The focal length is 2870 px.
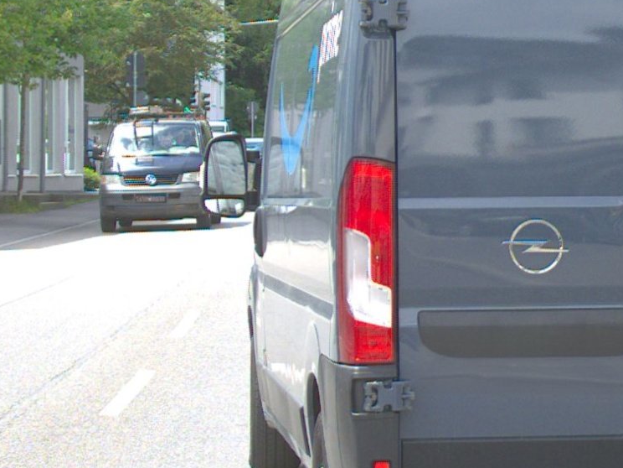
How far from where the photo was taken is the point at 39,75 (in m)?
60.1

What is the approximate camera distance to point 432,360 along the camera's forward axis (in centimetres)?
814

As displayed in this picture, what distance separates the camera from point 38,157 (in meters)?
68.8

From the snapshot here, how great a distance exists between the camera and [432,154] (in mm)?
8079

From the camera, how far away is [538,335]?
26.7 feet

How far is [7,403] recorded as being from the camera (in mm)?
16635

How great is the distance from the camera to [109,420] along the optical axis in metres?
15.5

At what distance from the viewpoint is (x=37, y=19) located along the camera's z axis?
53.0 meters

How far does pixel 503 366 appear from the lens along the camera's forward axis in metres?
8.24
